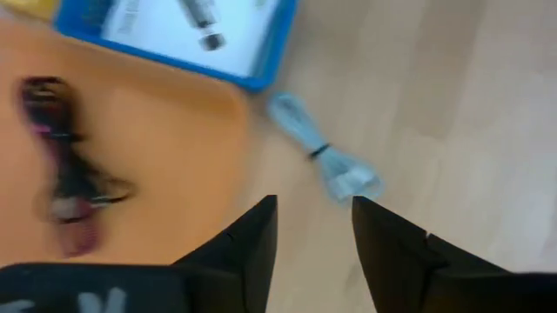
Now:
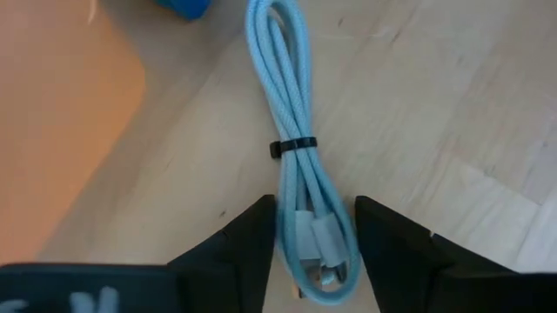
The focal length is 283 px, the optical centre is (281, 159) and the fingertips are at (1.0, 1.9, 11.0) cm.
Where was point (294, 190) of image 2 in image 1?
[329, 169]
